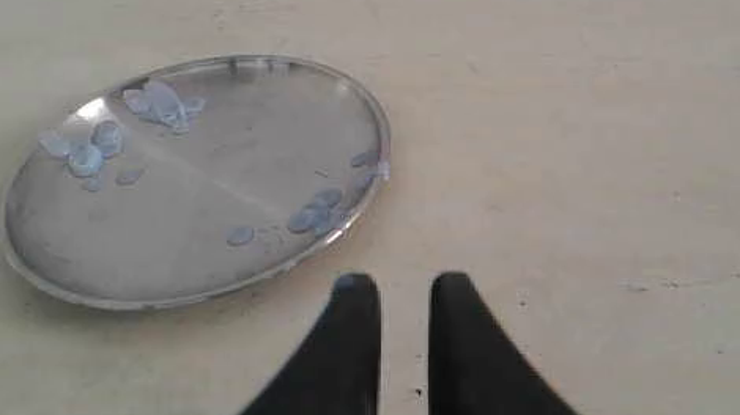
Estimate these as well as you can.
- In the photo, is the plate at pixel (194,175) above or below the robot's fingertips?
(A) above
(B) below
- A
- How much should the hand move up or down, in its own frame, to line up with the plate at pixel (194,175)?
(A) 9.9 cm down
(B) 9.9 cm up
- A
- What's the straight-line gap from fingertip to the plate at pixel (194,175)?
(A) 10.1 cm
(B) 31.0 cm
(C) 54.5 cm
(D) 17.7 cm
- B
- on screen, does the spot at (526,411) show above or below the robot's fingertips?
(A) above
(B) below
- B
